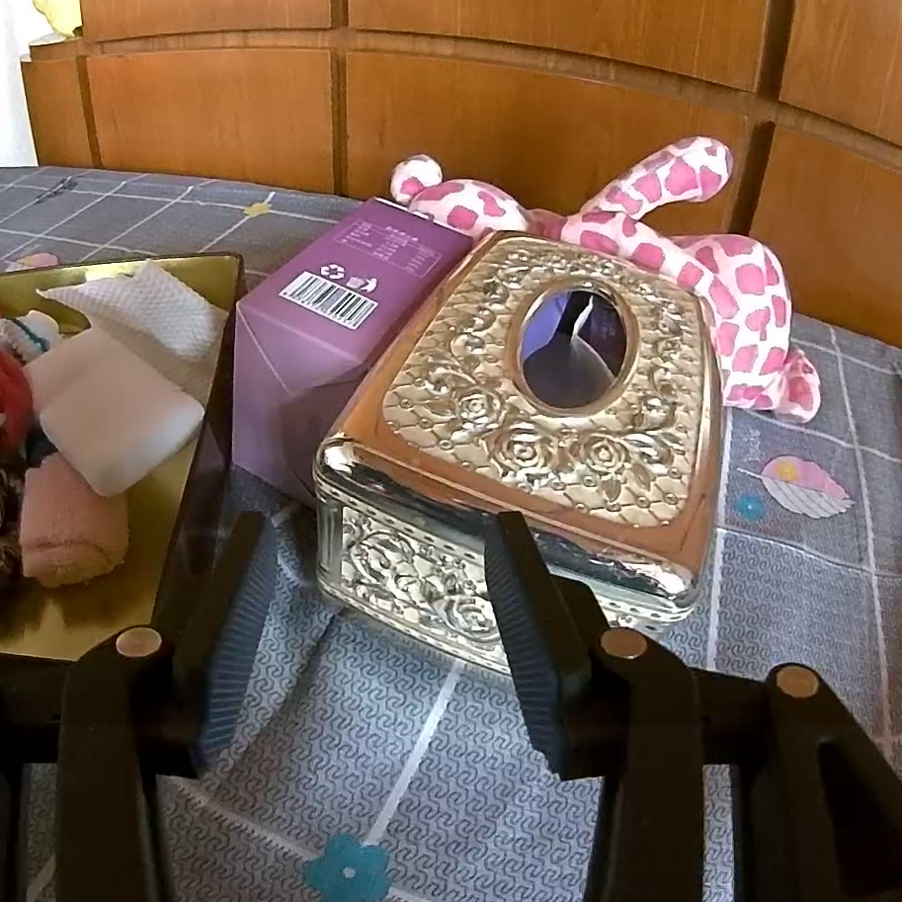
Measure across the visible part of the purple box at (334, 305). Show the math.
True span ~ 14.7 cm
Endpoints: (238, 465), (396, 205)
Span in pixels = sqrt((396 - 238)**2 + (465 - 205)**2) = 304 px
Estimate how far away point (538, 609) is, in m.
0.085
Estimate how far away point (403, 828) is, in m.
0.159
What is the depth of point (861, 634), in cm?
20.2
